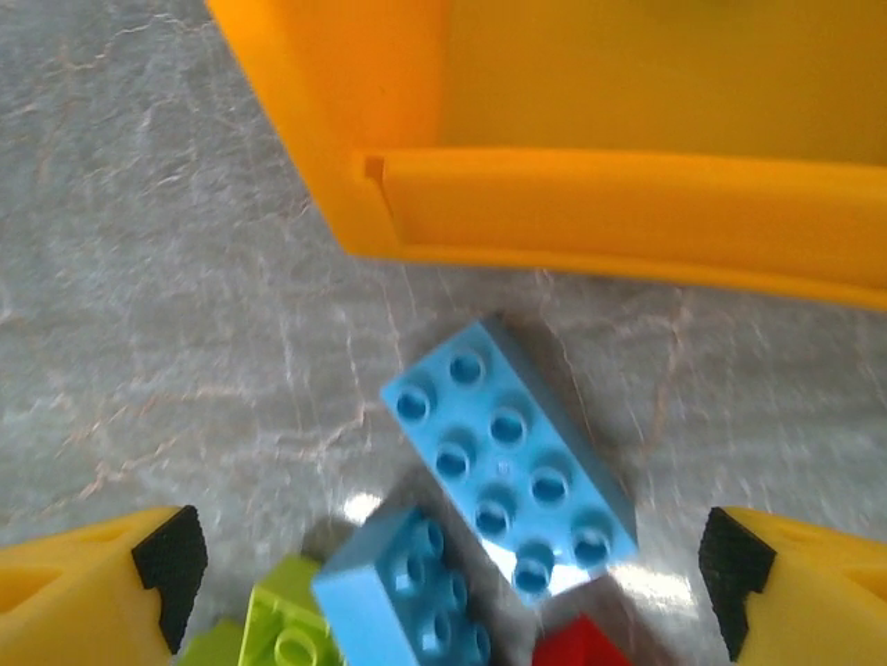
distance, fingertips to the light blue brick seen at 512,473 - 36 mm.
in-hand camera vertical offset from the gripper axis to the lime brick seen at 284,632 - 68 mm down.
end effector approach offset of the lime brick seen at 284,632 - 28 mm.
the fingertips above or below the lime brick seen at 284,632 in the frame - Above.
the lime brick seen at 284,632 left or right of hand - Left.
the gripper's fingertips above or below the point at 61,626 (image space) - Above.
